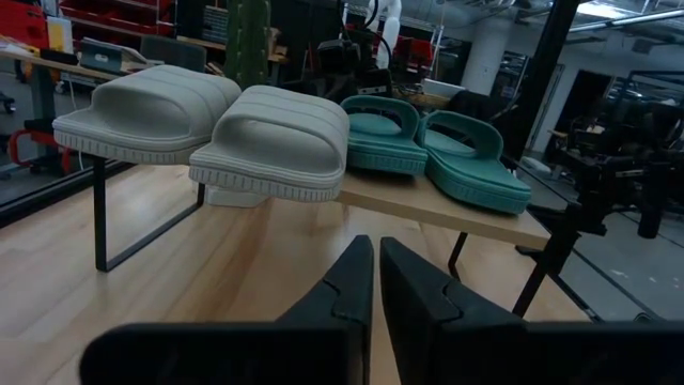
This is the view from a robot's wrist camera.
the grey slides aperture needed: 100 millimeters
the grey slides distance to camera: 255 millimeters
